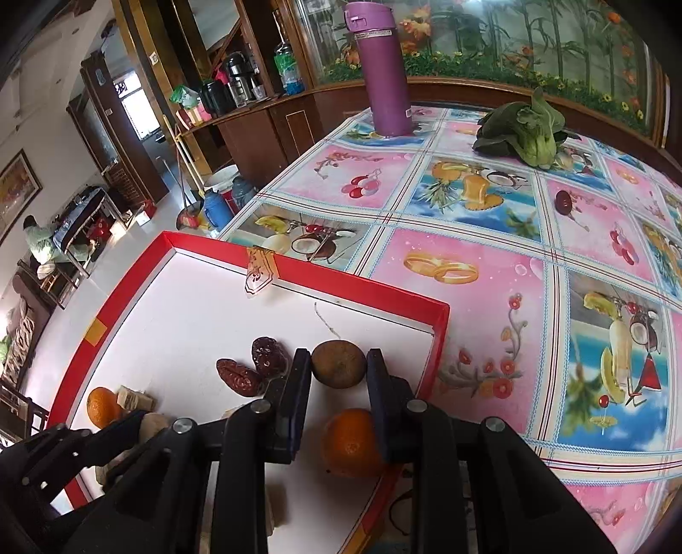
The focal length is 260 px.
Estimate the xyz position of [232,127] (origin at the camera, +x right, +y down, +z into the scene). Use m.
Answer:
(-0.597, -0.909, 1.194)

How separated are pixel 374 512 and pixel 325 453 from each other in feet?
0.111

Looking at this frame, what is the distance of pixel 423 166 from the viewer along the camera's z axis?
0.263m

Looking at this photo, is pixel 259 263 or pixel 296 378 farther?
pixel 259 263

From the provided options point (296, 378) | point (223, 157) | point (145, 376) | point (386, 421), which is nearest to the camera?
point (386, 421)

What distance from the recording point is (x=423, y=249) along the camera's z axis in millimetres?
185

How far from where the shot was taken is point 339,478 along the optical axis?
3.99 inches

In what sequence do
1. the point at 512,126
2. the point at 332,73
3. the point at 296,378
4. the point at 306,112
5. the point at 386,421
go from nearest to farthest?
the point at 386,421 → the point at 296,378 → the point at 512,126 → the point at 332,73 → the point at 306,112

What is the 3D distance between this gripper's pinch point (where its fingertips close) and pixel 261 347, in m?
0.043

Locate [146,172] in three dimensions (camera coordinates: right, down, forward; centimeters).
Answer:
(-245.7, -148.9, 247.0)

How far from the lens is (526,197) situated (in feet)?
0.655

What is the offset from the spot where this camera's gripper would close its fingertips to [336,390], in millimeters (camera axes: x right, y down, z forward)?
(-2, 18, 1)

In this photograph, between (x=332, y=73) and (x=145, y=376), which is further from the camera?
(x=332, y=73)

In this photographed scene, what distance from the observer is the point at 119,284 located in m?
0.182

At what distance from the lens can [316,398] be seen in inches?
5.11

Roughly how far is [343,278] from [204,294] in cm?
11.8

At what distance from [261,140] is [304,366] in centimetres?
144.7

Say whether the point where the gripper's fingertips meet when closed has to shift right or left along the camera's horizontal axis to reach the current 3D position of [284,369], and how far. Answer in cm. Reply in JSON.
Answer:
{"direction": "left", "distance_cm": 2.9}

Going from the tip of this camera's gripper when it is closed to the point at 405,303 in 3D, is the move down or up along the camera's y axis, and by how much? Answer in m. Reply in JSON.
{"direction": "up", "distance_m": 0.029}

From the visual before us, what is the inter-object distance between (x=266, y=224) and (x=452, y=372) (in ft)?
0.664

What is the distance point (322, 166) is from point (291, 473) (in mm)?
308

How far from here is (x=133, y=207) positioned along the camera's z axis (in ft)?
9.454

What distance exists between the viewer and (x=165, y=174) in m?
2.941

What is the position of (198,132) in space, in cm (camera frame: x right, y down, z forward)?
(-99.9, -111.7, 145.0)

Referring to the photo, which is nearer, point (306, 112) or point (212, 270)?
point (212, 270)

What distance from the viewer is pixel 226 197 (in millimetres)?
1482
